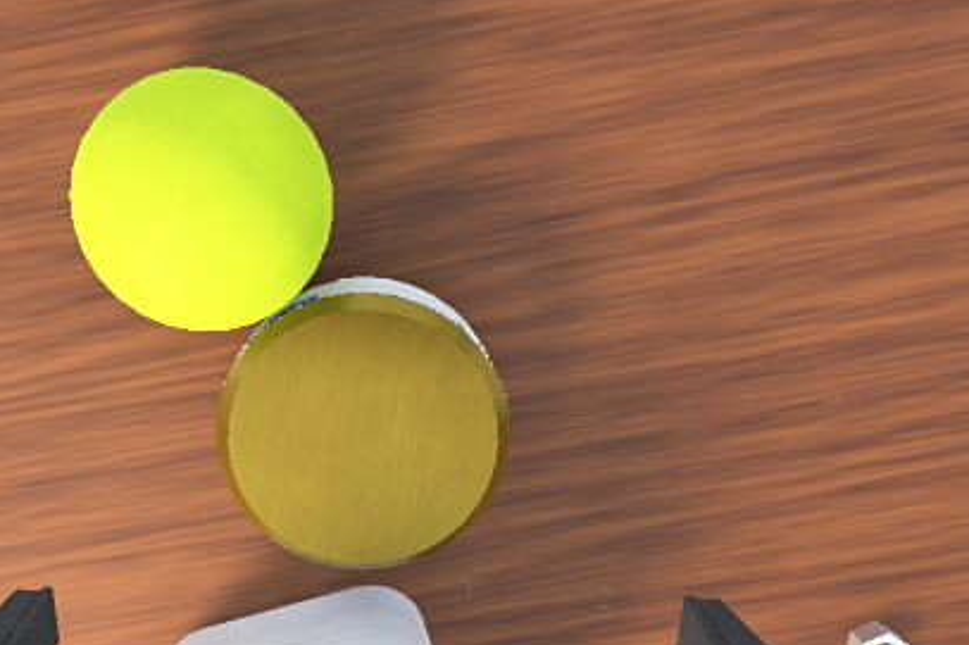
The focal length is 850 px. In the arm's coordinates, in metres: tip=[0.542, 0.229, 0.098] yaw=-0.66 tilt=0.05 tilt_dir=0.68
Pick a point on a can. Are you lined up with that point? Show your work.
Can: pixel (363, 424)
Where the gripper would land: (367, 403)
Error right in the image: about -0.001 m
Error up in the image: about -0.006 m
Image right, in the arm's axes = (cos(yaw), sin(yaw)) = (cos(-0.66), sin(-0.66)) = (0.790, -0.613)
Image up, in the arm's axes = (-sin(yaw), cos(yaw)) = (0.613, 0.790)
Move = error right * image right + error up * image up = -0.001 * (0.790, -0.613) + (-0.006) * (0.613, 0.790) = (-0.004, -0.004) m
New position = tip + move = (0.542, 0.229) + (-0.004, -0.004) = (0.538, 0.225) m
Length of the move = sqrt((-0.004)^2 + (-0.004)^2) = 0.006 m
Lined up (within 0.02 m)? 0.006 < 0.02, so yes
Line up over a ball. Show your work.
Ball: pixel (201, 198)
Where the gripper would land: (367, 403)
Error right in the image: about -0.038 m
Error up in the image: about 0.058 m
Image right, in the arm's axes = (cos(yaw), sin(yaw)) = (cos(-0.66), sin(-0.66)) = (0.790, -0.613)
Image up, in the arm's axes = (-sin(yaw), cos(yaw)) = (0.613, 0.790)
Move = error right * image right + error up * image up = -0.038 * (0.790, -0.613) + 0.058 * (0.613, 0.790) = (0.006, 0.069) m
New position = tip + move = (0.542, 0.229) + (0.006, 0.069) = (0.548, 0.298) m
Length of the move = sqrt(0.006^2 + 0.069^2) = 0.069 m
Lined up to begin with (within 0.02 m)? 0.069 >= 0.02, so no
